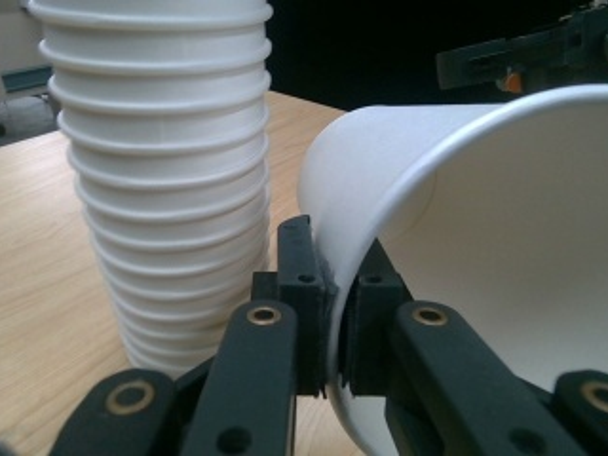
Of the cup at (521,257) and the spot at pixel (280,306), which sits deeper in the scene? If it isn't there, say "absent".
Answer:
the cup at (521,257)
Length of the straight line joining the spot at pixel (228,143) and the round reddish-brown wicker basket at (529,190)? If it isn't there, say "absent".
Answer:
absent
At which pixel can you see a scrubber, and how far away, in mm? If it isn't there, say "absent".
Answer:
absent
